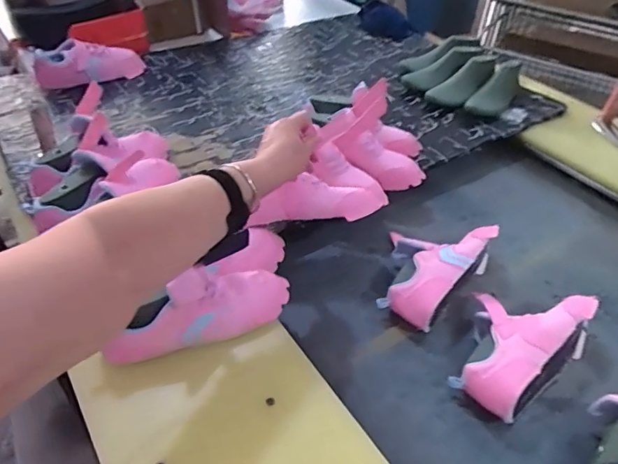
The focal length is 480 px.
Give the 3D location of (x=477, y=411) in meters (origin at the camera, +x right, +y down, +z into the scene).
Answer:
(0.229, 0.245, 0.656)

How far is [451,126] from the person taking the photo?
1.115m

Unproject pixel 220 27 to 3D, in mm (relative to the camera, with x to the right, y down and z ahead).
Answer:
(-268, -619, 1460)

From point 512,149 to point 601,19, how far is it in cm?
136.5

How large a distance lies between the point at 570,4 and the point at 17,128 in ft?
7.313

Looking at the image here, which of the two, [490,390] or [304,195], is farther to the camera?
[304,195]

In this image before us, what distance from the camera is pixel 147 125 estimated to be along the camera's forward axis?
103.3cm

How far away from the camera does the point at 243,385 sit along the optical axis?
1.980ft

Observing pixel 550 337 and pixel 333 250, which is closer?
pixel 550 337

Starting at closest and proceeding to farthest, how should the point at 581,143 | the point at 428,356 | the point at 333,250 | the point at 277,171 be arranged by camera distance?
the point at 277,171, the point at 428,356, the point at 333,250, the point at 581,143

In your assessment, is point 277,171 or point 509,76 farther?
point 509,76

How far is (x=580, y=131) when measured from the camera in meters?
1.146

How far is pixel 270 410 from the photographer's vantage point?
1.929 ft

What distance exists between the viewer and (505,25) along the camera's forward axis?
2211 millimetres

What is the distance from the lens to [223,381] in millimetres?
607

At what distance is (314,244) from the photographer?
2.858 feet

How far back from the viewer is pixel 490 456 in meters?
0.602

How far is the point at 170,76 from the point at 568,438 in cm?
112.0

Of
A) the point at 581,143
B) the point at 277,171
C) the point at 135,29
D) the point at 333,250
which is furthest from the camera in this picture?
the point at 135,29

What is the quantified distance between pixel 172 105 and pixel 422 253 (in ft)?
2.229

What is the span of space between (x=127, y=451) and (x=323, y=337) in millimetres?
305

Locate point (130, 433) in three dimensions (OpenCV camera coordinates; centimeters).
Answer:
(-20.6, 23.3, 55.7)

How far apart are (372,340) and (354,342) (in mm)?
28
